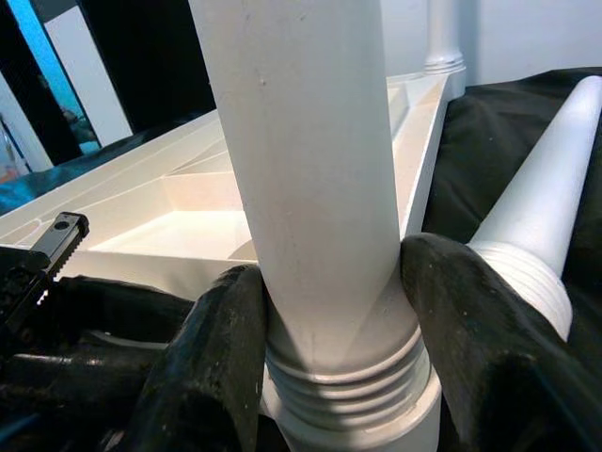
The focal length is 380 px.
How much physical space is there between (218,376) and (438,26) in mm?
658

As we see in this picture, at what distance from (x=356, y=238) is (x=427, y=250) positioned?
16 mm

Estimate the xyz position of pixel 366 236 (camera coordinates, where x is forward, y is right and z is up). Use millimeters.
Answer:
(83, 14, -3)

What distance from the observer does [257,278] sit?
8.9cm

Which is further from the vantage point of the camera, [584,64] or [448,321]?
[584,64]

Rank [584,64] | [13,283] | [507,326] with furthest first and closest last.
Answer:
[584,64]
[13,283]
[507,326]

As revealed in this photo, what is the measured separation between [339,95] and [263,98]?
0.047ft

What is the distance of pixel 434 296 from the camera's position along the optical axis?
75mm

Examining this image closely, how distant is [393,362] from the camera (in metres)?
0.09

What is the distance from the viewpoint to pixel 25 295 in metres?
0.13

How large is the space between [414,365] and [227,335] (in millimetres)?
50

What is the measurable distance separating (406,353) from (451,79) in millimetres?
594

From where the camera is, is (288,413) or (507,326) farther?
(288,413)

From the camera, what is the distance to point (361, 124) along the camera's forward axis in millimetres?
75

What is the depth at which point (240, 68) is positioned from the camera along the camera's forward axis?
71mm

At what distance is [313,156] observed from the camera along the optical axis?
0.242 feet

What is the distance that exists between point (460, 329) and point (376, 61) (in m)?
0.05

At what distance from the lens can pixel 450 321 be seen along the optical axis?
0.07 metres

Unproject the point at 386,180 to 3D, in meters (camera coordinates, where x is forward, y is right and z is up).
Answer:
(0.083, 0.019, 0.009)

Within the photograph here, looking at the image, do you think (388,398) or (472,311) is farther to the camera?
(388,398)

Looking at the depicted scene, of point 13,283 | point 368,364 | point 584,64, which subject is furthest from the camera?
point 584,64

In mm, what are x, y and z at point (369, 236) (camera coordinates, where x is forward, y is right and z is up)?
(83, 15, -3)

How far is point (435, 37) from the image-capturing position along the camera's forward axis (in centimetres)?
59.1
